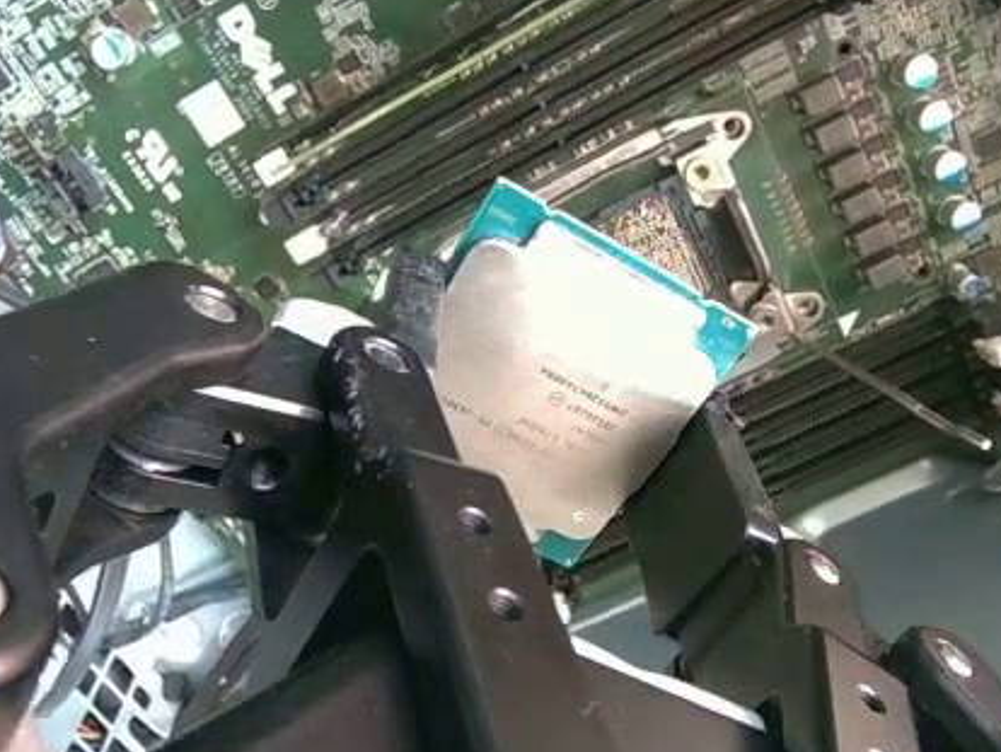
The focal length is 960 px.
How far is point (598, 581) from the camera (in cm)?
31.3
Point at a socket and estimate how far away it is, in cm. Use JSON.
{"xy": [673, 240], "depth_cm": 25.9}
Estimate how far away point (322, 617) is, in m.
0.095
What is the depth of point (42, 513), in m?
0.085
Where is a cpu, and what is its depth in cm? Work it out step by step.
Pixel: (586, 402)
Edges: (439, 313), (666, 450)
Apparent span = sqrt((666 - 439)^2 + (450 - 313)^2) = 265 px
Physical span: about 4.1 cm
Distance = focal length * physical span / apparent span = 960 * 4.1 / 265 = 14.9 cm
